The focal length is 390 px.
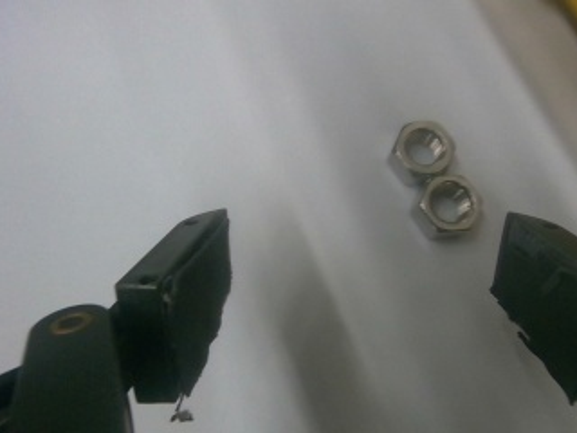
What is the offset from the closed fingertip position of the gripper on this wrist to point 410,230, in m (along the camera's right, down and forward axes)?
(0.026, -0.001, 0.030)

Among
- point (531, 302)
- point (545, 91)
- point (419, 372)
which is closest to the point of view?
point (531, 302)

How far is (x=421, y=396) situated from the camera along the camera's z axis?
0.419ft

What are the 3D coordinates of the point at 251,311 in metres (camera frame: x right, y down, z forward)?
(-0.012, 0.033, 0.138)

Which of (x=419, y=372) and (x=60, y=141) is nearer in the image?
(x=419, y=372)

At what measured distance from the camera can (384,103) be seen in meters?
0.15

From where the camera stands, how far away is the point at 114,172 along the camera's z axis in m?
0.15

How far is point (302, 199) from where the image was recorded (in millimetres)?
146

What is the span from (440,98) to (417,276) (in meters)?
0.07

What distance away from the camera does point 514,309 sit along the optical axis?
0.09 metres

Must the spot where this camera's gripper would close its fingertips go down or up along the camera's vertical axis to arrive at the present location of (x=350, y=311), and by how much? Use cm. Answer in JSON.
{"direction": "down", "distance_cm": 2.7}

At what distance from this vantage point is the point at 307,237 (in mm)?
143

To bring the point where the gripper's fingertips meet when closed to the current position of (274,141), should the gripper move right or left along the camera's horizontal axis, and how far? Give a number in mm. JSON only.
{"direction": "left", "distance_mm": 24}

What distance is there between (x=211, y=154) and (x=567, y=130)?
140mm

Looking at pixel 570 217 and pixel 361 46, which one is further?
pixel 361 46

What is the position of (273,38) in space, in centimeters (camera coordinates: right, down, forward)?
(-0.6, -7.4, 16.3)

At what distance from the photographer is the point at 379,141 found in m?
0.15

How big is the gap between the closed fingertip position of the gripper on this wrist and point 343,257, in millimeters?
30

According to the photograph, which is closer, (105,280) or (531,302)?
(531,302)

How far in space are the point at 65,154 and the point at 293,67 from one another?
0.308 feet

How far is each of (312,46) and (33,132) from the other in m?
0.12

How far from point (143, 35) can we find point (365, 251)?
0.416 feet

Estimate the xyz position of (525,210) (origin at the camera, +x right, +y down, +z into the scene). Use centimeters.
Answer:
(8.9, -0.2, 13.9)

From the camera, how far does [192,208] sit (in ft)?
0.49

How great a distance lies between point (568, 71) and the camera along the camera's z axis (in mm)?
151

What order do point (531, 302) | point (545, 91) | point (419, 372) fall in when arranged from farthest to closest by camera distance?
point (545, 91) > point (419, 372) > point (531, 302)
